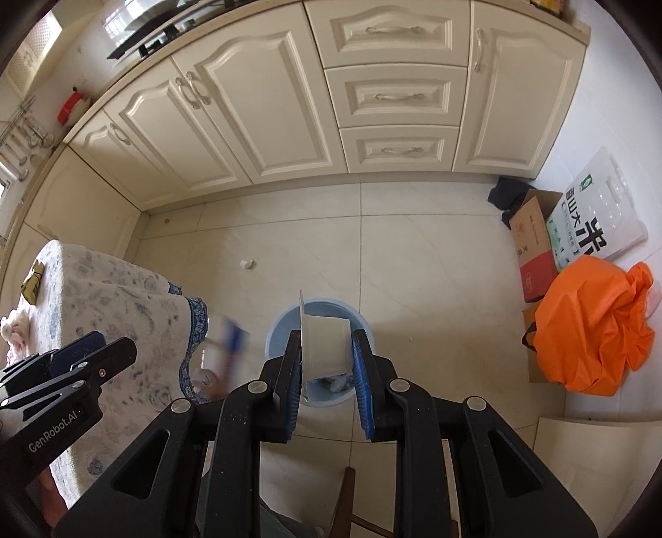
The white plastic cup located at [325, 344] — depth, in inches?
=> 4.5 in
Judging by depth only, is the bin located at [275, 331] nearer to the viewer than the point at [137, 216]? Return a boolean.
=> true
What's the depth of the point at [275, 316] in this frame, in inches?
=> 33.9 in
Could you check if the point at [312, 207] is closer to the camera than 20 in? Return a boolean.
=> false
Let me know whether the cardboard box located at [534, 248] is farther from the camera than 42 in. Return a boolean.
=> false
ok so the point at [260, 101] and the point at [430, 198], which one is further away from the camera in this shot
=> the point at [430, 198]
